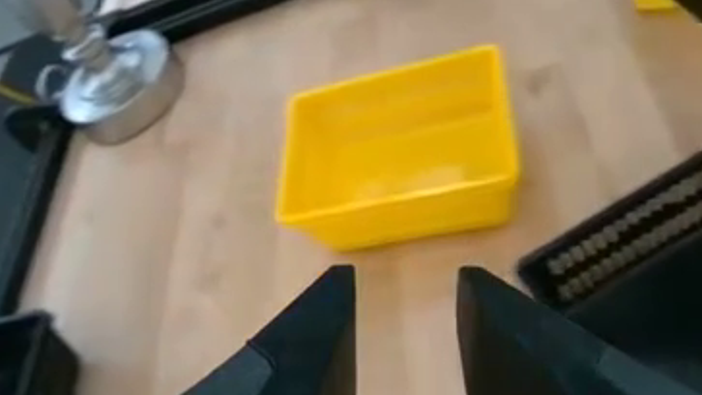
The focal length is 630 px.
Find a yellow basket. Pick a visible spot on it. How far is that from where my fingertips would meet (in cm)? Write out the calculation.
Where the fingertips would meet: pixel (411, 302), depth ≈ 11.0 cm
Yellow basket: pixel (401, 163), depth ≈ 46.3 cm
Ahead = object depth - fingertip depth = 46.3 - 11.0 = 35.3 cm
Right of the fingertips ≈ 2.5 cm
Down from the fingertips ≈ -4.0 cm
Total distance = √(ahead² + right² + down²) = √(35.3² + 2.5² + (-4.0)²) = 35.6 cm
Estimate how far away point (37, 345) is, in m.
0.428
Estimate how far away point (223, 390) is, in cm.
6.4
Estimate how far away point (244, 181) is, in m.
0.525
